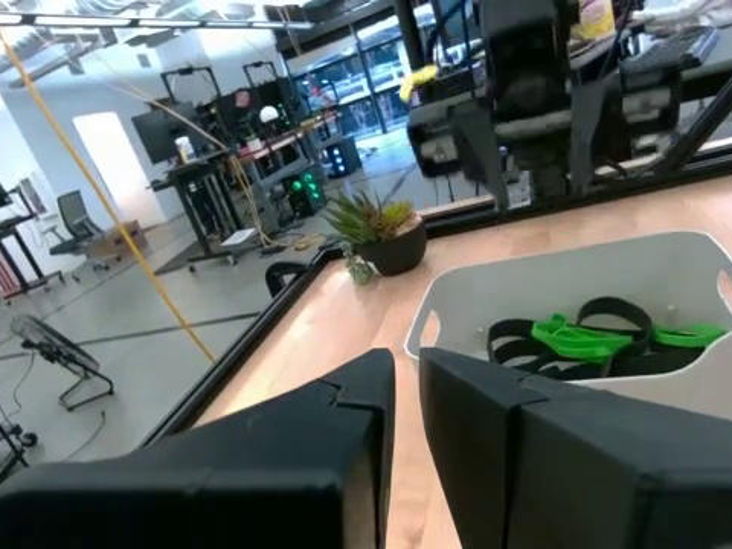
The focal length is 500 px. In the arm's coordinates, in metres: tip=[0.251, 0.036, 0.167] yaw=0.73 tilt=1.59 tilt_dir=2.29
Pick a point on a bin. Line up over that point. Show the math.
Bin: pixel (575, 301)
Where the gripper would land: below the picture
Offset right in the picture ≈ 0.128 m
Offset up in the picture ≈ 0.261 m
Picture right, in the arm's axes = (cos(yaw), sin(yaw)) = (cos(0.73), sin(0.73)) = (0.745, 0.667)
Picture up, in the arm's axes = (-sin(yaw), cos(yaw)) = (-0.667, 0.745)
Move = offset right × picture right + offset up × picture up = 0.128 × (0.745, 0.667) + 0.261 × (-0.667, 0.745) = (-0.079, 0.280) m
New position = tip + move = (0.251, 0.036) + (-0.079, 0.280) = (0.172, 0.316) m
Length of the move = √((-0.079)² + 0.280²) = 0.291 m
Already lined up (within 0.02 m)? 0.291 ≥ 0.02, so no
